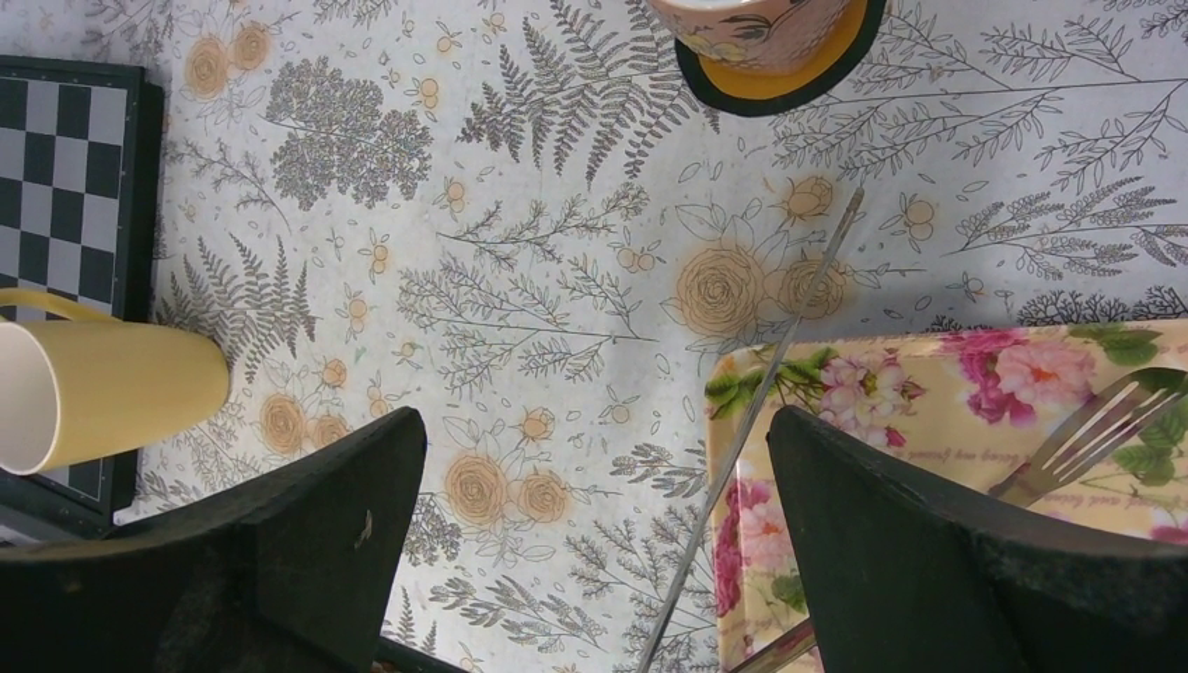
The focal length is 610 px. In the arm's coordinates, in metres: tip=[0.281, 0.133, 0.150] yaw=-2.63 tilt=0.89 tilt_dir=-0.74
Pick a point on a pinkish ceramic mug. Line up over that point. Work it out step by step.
Pinkish ceramic mug: pixel (761, 35)
Where the gripper would land: (709, 372)
Offset right in the picture ≈ 0.031 m
Offset up in the picture ≈ 0.116 m
Picture right, in the arm's axes = (cos(yaw), sin(yaw)) = (cos(-2.63), sin(-2.63)) = (-0.872, -0.490)
Picture up, in the arm's axes = (-sin(yaw), cos(yaw)) = (0.490, -0.872)
Move = offset right × picture right + offset up × picture up = 0.031 × (-0.872, -0.490) + 0.116 × (0.490, -0.872) = (0.030, -0.116) m
Target = tip + move = (0.281, 0.133) + (0.030, -0.116) = (0.311, 0.017) m
Length of the move = √(0.030² + (-0.116)²) = 0.120 m
Lined up before the move (within 0.02 m)? 0.120 ≥ 0.02, so no
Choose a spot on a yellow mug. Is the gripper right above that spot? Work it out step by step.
Yellow mug: pixel (109, 382)
Where the gripper would land: (709, 372)
Offset right in the picture ≈ -0.313 m
Offset up in the picture ≈ -0.008 m
Picture right, in the arm's axes = (cos(yaw), sin(yaw)) = (cos(-2.63), sin(-2.63)) = (-0.872, -0.490)
Picture up, in the arm's axes = (-sin(yaw), cos(yaw)) = (0.490, -0.872)
Move = offset right × picture right + offset up × picture up = -0.313 × (-0.872, -0.490) + (-0.008) × (0.490, -0.872) = (0.269, 0.160) m
Target = tip + move = (0.281, 0.133) + (0.269, 0.160) = (0.550, 0.293) m
Length of the move = √(0.269² + 0.160²) = 0.313 m
Lined up (within 0.02 m)? 0.313 ≥ 0.02, so no
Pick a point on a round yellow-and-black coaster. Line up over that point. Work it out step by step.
Round yellow-and-black coaster: pixel (748, 94)
Where the gripper would land: (709, 372)
Offset right in the picture ≈ 0.016 m
Offset up in the picture ≈ 0.124 m
Picture right, in the arm's axes = (cos(yaw), sin(yaw)) = (cos(-2.63), sin(-2.63)) = (-0.872, -0.490)
Picture up, in the arm's axes = (-sin(yaw), cos(yaw)) = (0.490, -0.872)
Move = offset right × picture right + offset up × picture up = 0.016 × (-0.872, -0.490) + 0.124 × (0.490, -0.872) = (0.047, -0.116) m
Target = tip + move = (0.281, 0.133) + (0.047, -0.116) = (0.328, 0.017) m
Length of the move = √(0.047² + (-0.116)²) = 0.125 m
Lined up before the move (within 0.02 m)? 0.125 ≥ 0.02, so no
